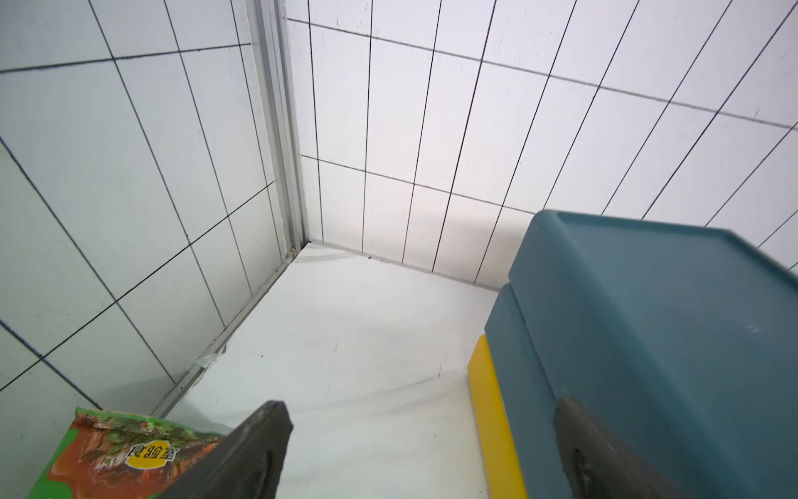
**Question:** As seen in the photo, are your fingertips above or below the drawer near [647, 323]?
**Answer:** Below.

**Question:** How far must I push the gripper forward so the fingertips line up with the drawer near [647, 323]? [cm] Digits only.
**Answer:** 5.2

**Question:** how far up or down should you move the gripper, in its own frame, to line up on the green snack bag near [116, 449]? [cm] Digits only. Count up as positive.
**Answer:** -13.5

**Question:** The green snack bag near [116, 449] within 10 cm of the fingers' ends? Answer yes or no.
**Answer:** No.

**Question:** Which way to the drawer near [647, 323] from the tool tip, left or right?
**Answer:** right

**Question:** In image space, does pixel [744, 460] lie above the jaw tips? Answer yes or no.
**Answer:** No.

